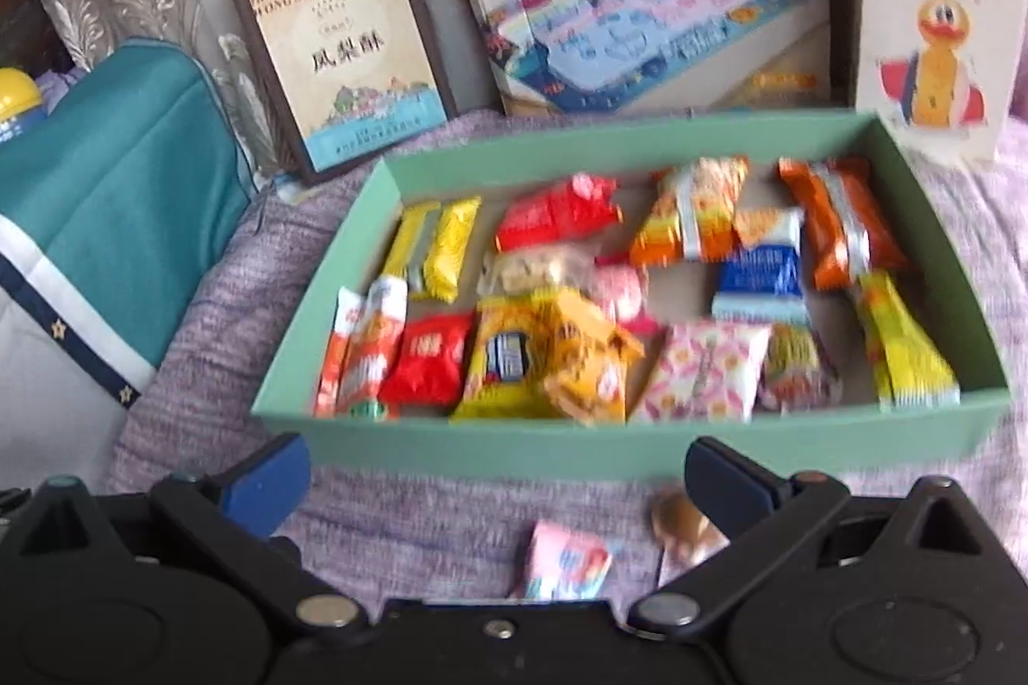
Which way should I slide the picture under the crop box to centre the orange packet at x=688, y=223, right or left?
A) left B) right
A) left

Where should a robot be, left or right of the orange packet at x=688, y=223, to push it away from the side edge of the picture it's nearest?
A) left B) right
B) right

